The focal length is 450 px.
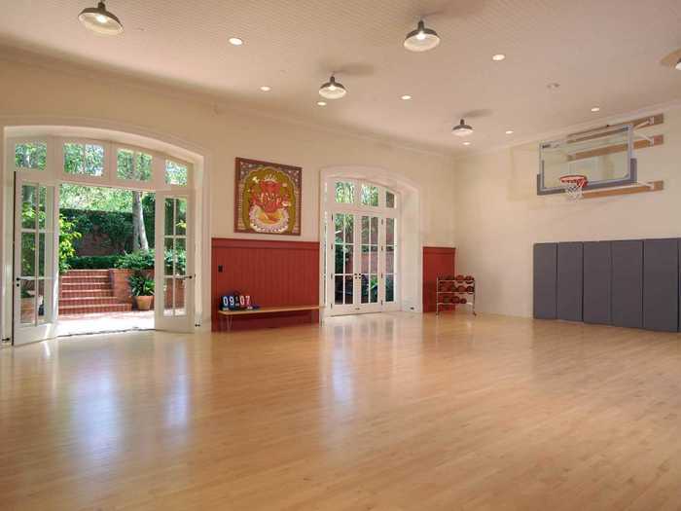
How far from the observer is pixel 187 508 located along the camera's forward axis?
203 centimetres

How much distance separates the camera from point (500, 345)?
20.1 feet

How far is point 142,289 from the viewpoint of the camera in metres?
11.7

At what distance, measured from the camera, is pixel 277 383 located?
419 centimetres

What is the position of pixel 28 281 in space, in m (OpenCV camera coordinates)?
(-4.14, 0.35, 5.94)

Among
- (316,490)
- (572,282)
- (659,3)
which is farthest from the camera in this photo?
(572,282)

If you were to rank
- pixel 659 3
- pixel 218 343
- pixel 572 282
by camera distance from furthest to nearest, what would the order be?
pixel 572 282
pixel 218 343
pixel 659 3

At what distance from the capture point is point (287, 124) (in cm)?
812

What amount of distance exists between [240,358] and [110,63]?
14.0 ft

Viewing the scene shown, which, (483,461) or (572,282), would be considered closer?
(483,461)

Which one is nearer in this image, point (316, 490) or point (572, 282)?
point (316, 490)

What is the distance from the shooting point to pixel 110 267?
13.3 metres

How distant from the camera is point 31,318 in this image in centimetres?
601

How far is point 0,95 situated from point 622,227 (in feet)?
31.7

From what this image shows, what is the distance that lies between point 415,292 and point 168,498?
8.50m

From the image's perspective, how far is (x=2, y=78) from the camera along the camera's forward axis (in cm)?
559

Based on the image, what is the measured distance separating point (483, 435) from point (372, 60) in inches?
186

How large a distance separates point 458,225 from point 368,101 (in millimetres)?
4626

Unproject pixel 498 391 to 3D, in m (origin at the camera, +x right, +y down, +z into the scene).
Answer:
(1.38, 1.19, 3.91)

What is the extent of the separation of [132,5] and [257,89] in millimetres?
2367

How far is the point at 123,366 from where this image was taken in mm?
4816

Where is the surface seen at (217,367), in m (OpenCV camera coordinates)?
(-1.32, 1.20, 4.81)
